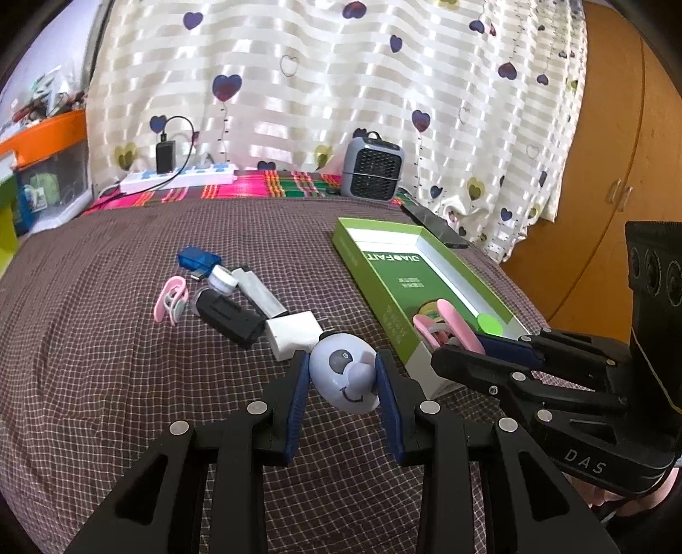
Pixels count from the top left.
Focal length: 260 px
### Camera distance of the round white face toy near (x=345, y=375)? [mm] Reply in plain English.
The round white face toy near (x=345, y=375) appears at a camera distance of 113 mm.

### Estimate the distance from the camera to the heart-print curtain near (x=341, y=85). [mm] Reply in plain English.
The camera's distance to the heart-print curtain near (x=341, y=85) comes out to 468 mm.

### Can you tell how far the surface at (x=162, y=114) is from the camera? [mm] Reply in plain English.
The camera's distance to the surface at (x=162, y=114) comes out to 382 mm.

